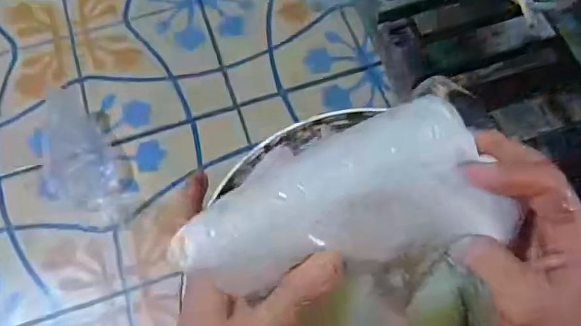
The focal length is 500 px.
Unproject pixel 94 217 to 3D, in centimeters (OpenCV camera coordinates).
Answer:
(-31.1, 8.6, 79.4)

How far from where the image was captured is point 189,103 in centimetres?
88.7

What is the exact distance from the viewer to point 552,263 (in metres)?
0.259

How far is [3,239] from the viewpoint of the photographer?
30.84 inches

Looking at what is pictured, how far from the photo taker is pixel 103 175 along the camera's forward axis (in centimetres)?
81.3

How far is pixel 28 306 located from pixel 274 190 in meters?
0.651

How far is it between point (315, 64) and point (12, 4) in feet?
1.960

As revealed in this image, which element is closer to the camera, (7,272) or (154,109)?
(7,272)

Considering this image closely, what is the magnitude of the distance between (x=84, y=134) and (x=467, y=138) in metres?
0.712

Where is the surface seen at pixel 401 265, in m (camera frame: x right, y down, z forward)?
(0.066, 0.061, 0.299)

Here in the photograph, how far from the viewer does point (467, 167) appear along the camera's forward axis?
26.5 centimetres

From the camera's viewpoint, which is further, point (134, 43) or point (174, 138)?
point (134, 43)

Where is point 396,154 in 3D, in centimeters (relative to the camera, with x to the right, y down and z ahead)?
(5.7, -0.5, 26.7)

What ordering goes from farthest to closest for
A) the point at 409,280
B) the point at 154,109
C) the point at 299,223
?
the point at 154,109, the point at 409,280, the point at 299,223

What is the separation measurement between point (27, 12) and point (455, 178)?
3.152 feet

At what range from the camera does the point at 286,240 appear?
0.849 ft

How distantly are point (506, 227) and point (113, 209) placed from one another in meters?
0.662

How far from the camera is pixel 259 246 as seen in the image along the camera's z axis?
0.842ft

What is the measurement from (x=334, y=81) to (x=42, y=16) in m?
0.573

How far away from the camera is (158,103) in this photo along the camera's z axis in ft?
2.920

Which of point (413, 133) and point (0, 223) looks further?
point (0, 223)

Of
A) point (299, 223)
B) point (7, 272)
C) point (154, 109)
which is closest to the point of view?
point (299, 223)

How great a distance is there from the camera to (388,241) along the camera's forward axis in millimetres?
283
